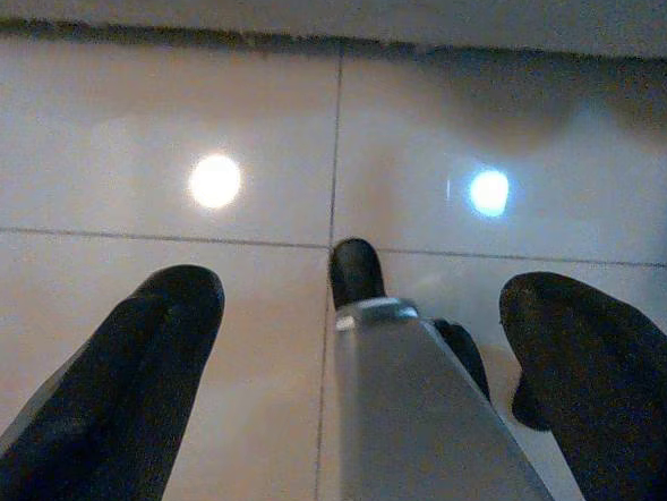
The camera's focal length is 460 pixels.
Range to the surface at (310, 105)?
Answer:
About 59.2 centimeters.
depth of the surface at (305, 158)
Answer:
About 59.7 centimeters.
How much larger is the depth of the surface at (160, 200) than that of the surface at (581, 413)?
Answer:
About 52.0 centimeters.
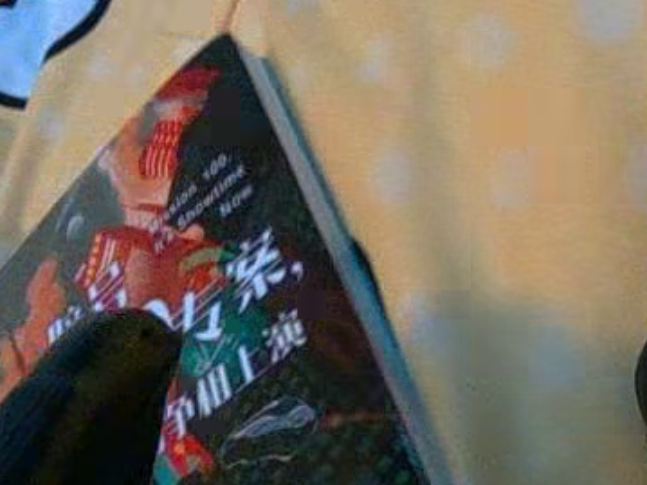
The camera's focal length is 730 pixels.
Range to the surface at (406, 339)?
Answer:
About 12.0 centimeters.
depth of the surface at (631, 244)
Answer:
About 10.3 centimeters.
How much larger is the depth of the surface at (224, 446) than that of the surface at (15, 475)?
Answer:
About 7.5 centimeters.
